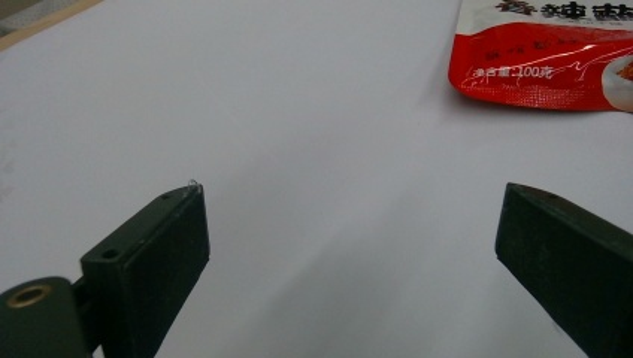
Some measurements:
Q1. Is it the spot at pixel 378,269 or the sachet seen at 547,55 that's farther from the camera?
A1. sachet seen at 547,55

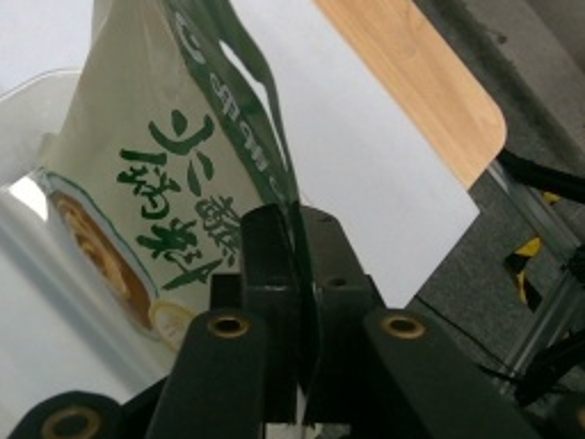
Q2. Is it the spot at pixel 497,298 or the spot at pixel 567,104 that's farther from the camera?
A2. spot at pixel 567,104

